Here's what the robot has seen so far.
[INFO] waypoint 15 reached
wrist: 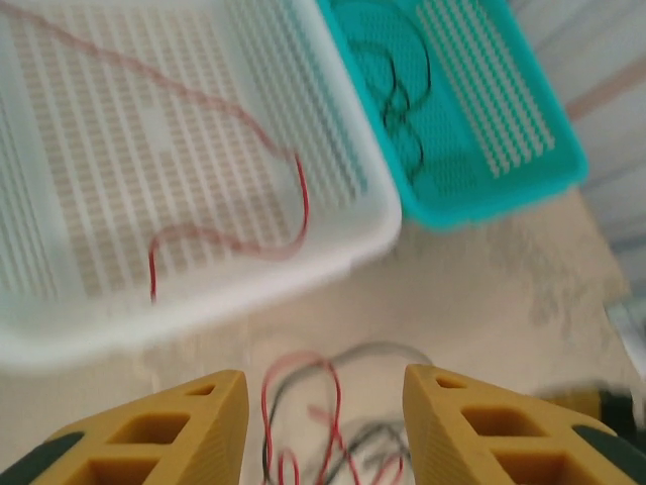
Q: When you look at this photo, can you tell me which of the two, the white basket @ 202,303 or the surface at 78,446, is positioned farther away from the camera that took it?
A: white basket @ 202,303
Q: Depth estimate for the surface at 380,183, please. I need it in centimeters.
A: 29.3
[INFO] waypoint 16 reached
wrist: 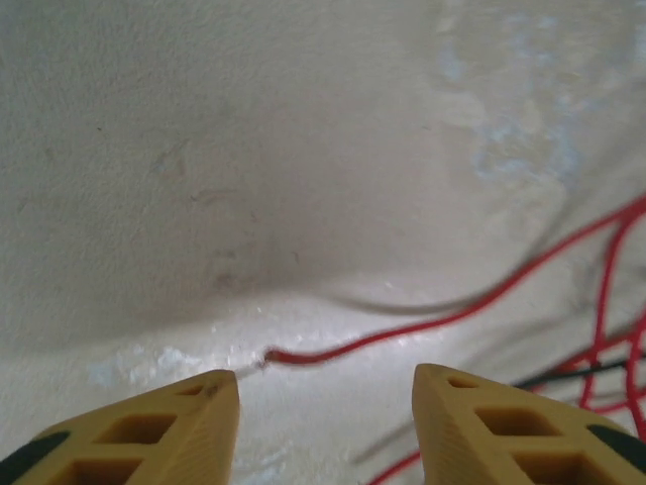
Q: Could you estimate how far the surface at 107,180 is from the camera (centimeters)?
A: 10.0
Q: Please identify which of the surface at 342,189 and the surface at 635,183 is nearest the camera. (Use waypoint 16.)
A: surface at 342,189
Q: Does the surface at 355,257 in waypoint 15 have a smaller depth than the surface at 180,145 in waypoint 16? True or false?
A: false
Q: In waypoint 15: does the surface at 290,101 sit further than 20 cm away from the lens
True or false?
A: true
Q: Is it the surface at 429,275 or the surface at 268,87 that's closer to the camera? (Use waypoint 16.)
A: surface at 268,87
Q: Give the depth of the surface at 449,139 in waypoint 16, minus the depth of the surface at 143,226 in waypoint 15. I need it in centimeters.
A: -19.1
